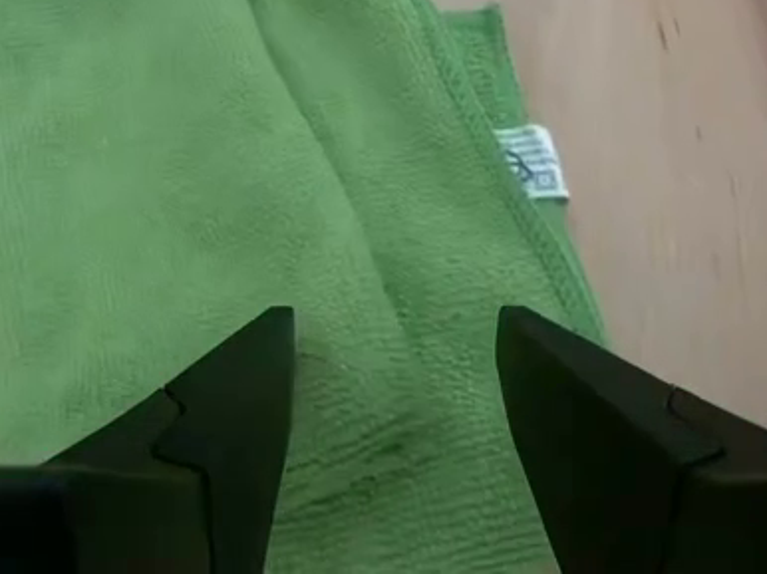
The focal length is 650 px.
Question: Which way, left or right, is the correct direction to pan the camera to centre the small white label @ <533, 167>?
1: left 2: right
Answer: 2

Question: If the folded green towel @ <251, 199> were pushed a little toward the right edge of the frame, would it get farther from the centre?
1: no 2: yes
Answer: 1

